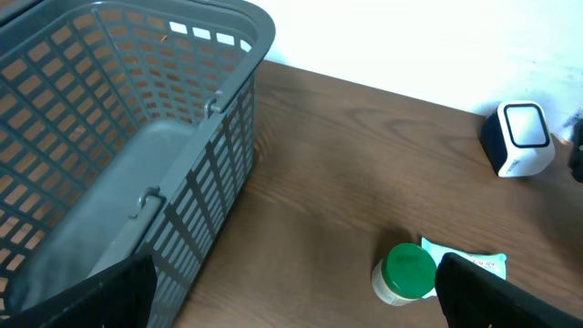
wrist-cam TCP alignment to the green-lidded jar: right 0.140 metres, down 0.216 metres
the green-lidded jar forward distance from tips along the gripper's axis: 0.204 metres
